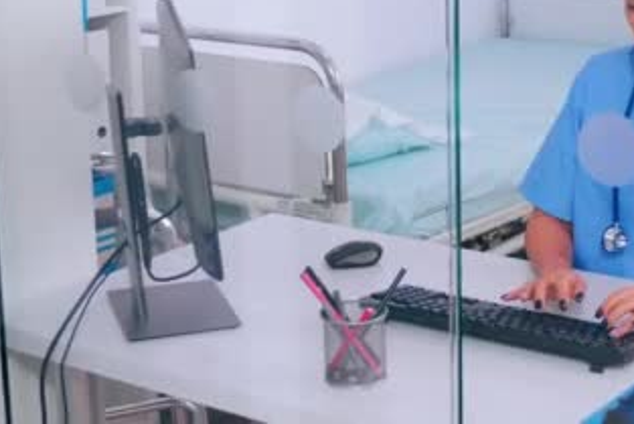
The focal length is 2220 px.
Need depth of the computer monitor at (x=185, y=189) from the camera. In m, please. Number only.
3.0
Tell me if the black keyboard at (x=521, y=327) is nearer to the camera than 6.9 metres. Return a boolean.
True
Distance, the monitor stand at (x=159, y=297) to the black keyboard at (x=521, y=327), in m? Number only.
0.6
